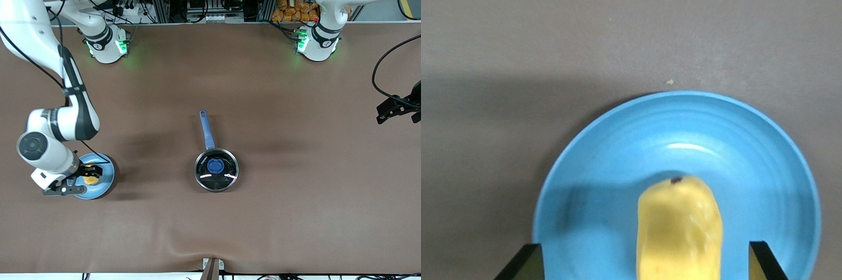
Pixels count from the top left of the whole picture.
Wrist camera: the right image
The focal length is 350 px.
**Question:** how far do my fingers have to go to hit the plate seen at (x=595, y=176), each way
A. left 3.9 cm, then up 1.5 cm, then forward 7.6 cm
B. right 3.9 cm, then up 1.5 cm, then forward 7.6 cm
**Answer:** A.

